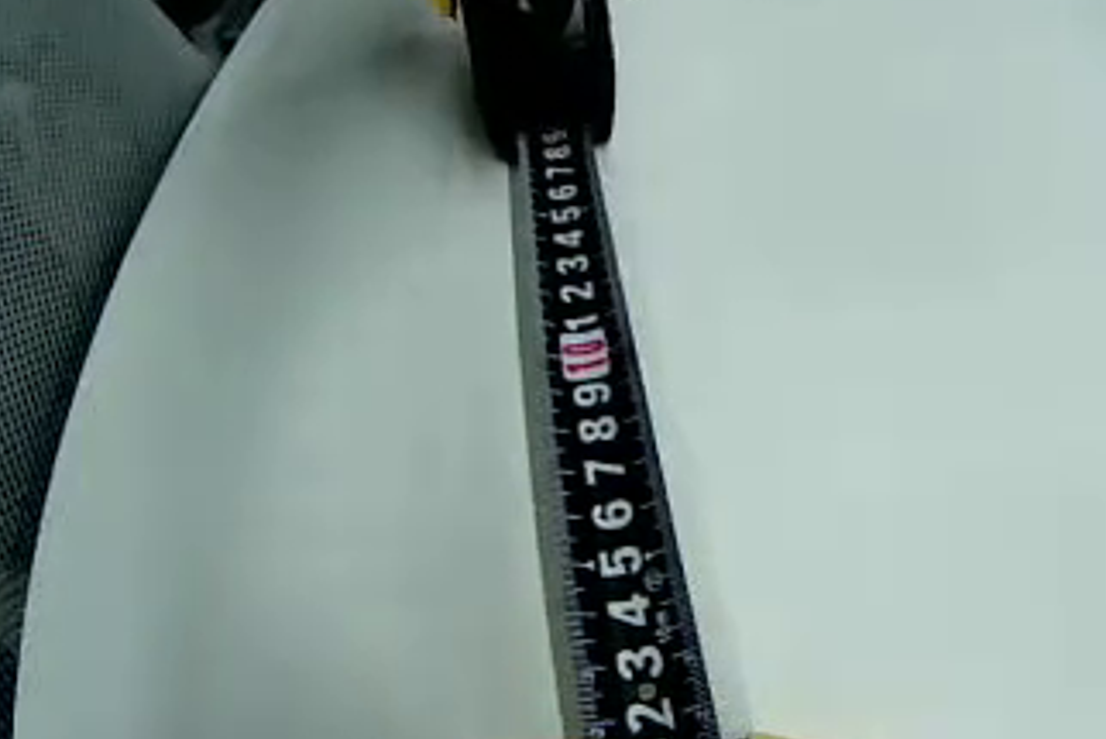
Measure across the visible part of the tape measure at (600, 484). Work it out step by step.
True size ≈ 2.7 cm
Endpoints: (537, 499), (662, 471)
Apparent size = √((662 - 537)² + (499 - 471)²) = 128 px
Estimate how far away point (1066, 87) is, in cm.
25.4
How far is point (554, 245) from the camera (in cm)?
18.8
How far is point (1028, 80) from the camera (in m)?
0.255
